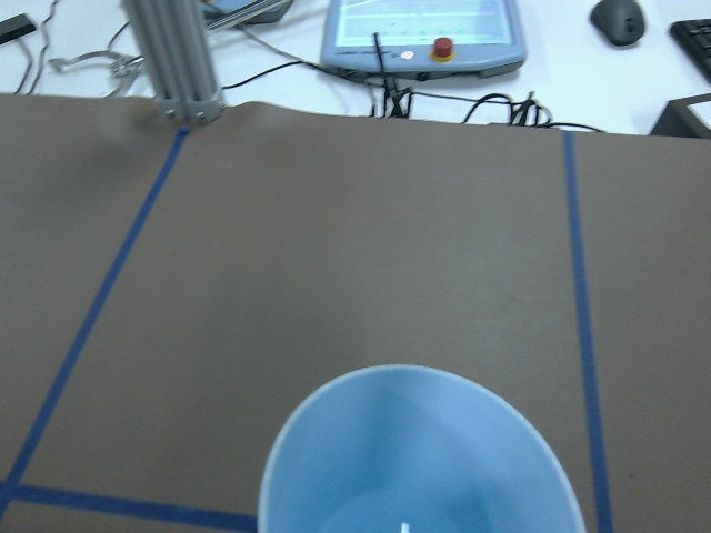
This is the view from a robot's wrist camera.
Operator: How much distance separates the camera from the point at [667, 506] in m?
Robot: 0.327 metres
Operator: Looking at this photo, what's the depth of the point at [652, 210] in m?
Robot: 0.463 metres
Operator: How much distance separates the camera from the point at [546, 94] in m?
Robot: 0.707 metres
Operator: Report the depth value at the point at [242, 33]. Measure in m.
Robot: 0.819 metres
